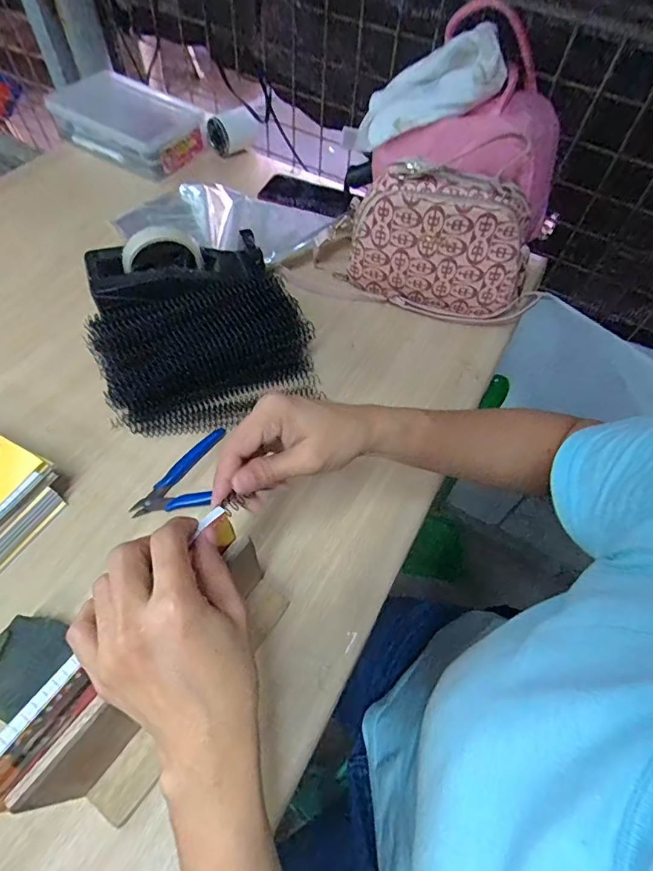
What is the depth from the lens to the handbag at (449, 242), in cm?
59.0
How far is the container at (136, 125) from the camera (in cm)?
79.6
